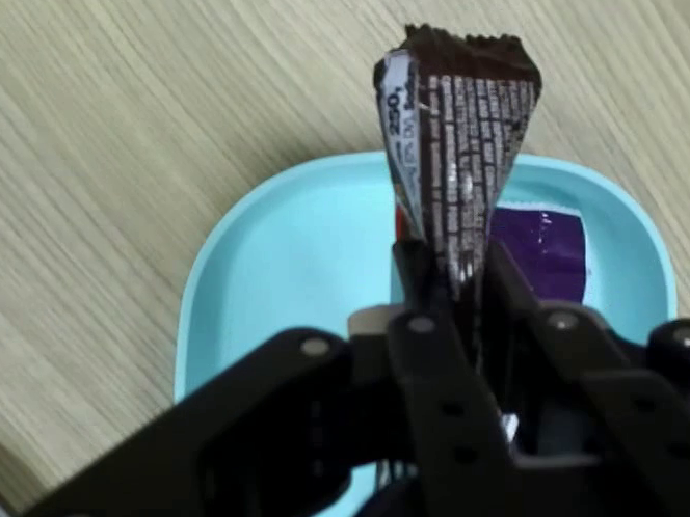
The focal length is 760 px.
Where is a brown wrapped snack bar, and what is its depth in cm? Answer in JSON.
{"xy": [460, 113], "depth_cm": 15.1}
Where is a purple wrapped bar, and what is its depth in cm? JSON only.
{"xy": [546, 250], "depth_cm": 29.1}
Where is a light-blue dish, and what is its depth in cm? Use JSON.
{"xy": [285, 261], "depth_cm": 29.0}
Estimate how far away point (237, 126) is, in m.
0.280
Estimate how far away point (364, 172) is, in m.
0.284
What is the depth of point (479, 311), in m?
0.153
